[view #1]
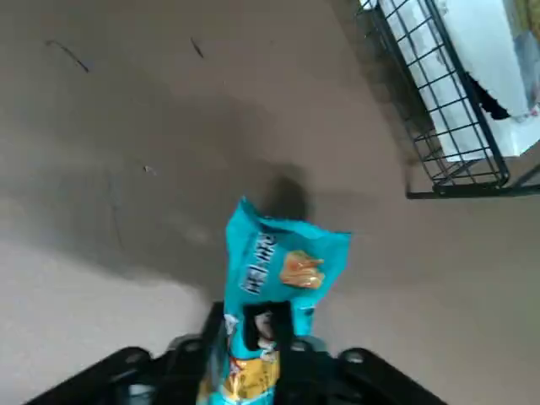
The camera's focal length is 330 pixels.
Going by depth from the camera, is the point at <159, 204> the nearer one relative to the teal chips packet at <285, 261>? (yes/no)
no

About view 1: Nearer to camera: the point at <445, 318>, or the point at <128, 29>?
That would be the point at <128, 29>.

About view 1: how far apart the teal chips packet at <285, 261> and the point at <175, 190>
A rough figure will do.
Roughly 0.07 m.

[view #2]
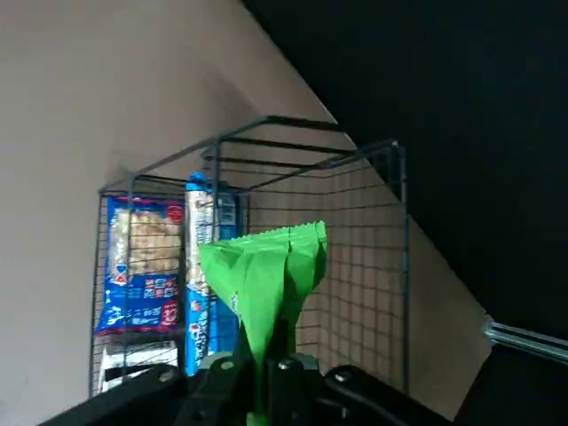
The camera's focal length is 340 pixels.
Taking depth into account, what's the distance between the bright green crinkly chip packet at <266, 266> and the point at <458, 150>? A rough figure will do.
About 0.50 m, straight-line.

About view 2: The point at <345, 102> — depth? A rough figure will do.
Depth: 0.63 m.

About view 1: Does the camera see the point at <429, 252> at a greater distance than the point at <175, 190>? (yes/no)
yes

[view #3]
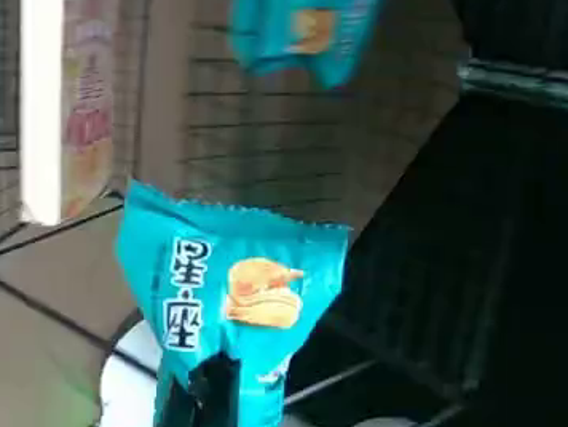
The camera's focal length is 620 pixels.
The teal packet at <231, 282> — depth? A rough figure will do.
0.14 m, roughly.

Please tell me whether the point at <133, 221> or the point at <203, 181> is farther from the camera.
The point at <203, 181> is the farther one.

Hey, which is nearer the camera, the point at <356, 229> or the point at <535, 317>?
The point at <535, 317> is the nearer one.

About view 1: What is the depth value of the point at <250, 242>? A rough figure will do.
About 0.13 m from the camera.

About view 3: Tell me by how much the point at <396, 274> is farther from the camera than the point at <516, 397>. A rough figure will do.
Roughly 0.15 m farther from the camera.

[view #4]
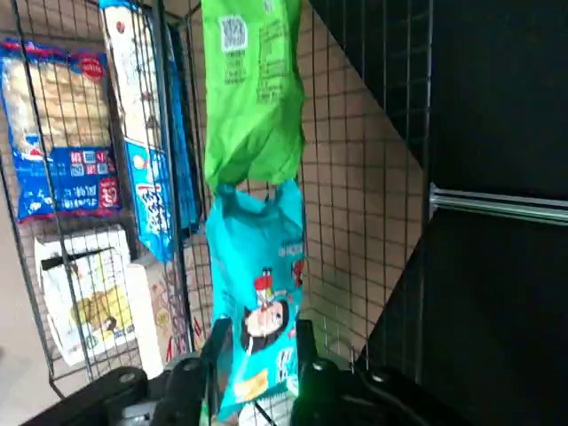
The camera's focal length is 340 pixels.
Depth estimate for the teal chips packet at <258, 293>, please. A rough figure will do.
The depth is 0.17 m.

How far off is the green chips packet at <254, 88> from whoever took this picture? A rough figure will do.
Somewhere near 0.16 m.

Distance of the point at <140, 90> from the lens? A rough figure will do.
The point at <140, 90> sits about 0.29 m away.

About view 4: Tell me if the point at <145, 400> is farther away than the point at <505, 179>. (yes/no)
no

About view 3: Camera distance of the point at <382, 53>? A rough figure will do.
About 0.85 m.

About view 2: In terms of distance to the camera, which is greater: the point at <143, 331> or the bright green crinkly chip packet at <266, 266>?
Probably the point at <143, 331>.

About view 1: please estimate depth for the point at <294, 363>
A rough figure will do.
0.10 m, roughly.

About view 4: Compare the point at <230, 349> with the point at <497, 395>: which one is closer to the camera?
The point at <230, 349> sits closer.

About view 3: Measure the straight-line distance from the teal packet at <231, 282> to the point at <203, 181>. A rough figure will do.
It comes to 0.57 m.

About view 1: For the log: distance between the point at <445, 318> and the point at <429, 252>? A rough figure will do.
They're about 0.05 m apart.

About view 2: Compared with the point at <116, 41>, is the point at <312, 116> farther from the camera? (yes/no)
yes

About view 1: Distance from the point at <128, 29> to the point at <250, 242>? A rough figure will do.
Looks like 0.12 m.

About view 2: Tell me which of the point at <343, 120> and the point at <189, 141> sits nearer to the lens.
Pretty sure it's the point at <189, 141>.

